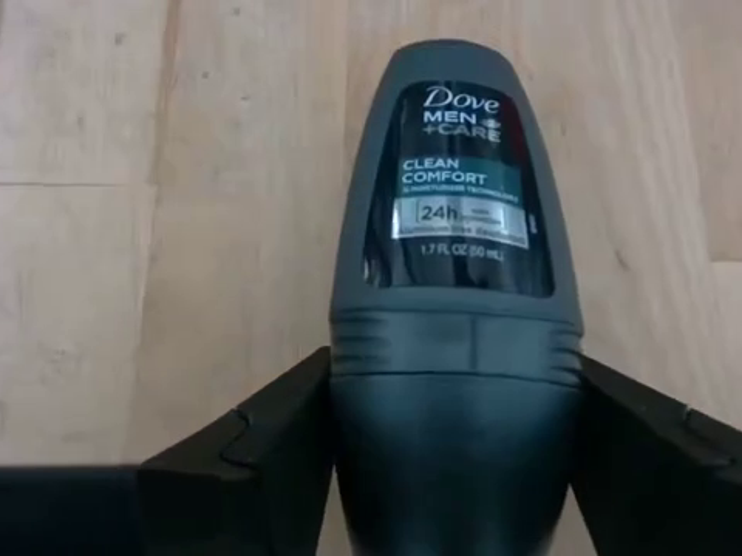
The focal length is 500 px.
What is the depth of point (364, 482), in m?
0.080
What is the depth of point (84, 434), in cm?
11.3
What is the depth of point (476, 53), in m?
0.108
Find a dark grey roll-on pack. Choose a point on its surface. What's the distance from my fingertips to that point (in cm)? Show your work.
Where the fingertips would meet: at (441, 367), depth: about 10.9 cm
Dark grey roll-on pack: at (456, 318), depth: about 7.8 cm
Ahead = object depth - fingertip depth = 7.8 - 10.9 = -3.1 cm
Right of the fingertips: about -0.1 cm
Down from the fingertips: about -1.3 cm
Total distance = sqrt(ahead^2 + right^2 + down^2) = sqrt((-3.1)^2 + (-0.1)^2 + (-1.3)^2) = 3.4 cm
